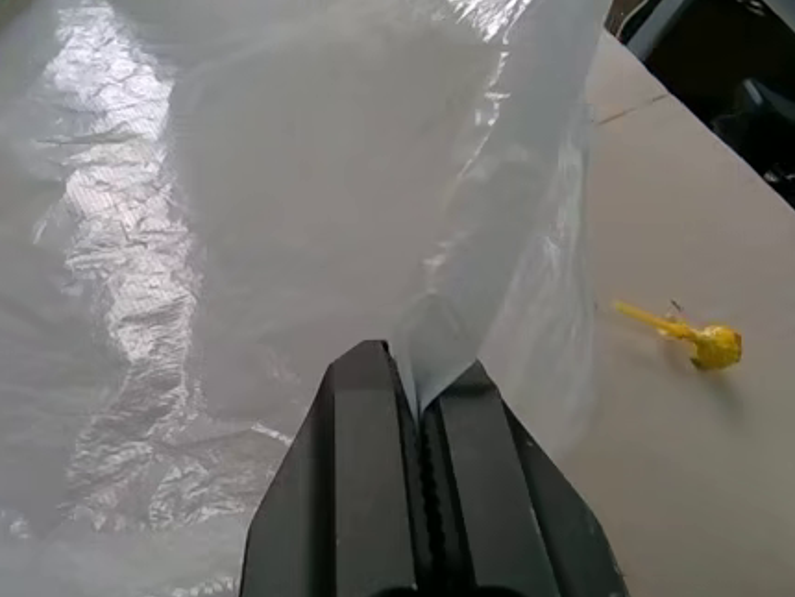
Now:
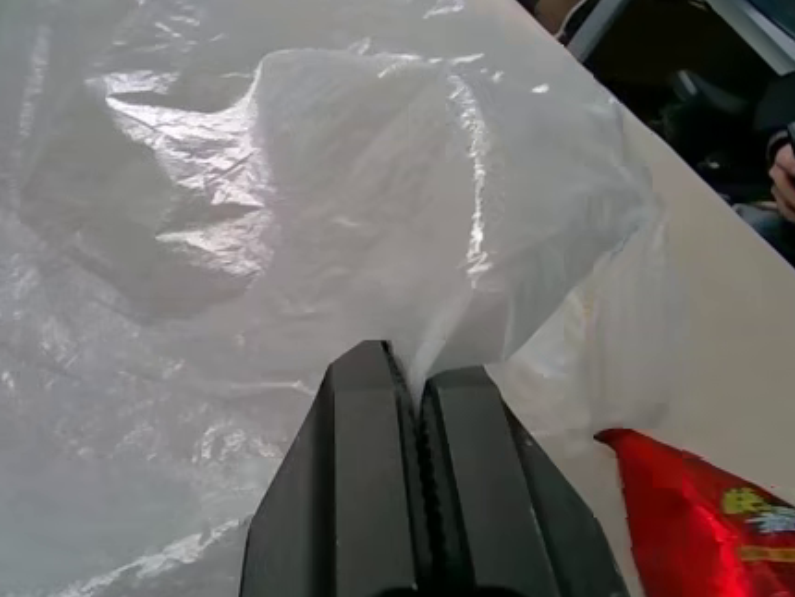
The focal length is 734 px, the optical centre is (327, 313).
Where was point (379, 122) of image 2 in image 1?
[547, 137]
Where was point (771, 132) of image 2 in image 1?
out of view
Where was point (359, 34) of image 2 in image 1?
[513, 38]
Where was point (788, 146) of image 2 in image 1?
out of view
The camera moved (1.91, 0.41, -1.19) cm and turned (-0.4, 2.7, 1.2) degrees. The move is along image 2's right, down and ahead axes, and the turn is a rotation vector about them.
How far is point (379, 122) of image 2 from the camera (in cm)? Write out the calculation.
Same point in image 1: (547, 137)
Lens distortion: small
Without the rotation = (547, 137) rotated by (0.4, -2.7, -1.2) degrees = (506, 130)
Disparity in x = 506 - 379 = 127 px
Pixels from centre = 506 - 327 = 179 px
Depth = (focal length * move right - pixels from centre * move ahead) / disparity = (734 * 1.91 - 179 * (-1.19)) / 127 = (1401.94 - (-213.01)) / 127 = 1614.95 / 127 = 12.7 cm
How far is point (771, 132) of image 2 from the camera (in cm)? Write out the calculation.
Same point in image 1: out of view, so can't triangulate
Depth by eye ≈ 98.3 cm
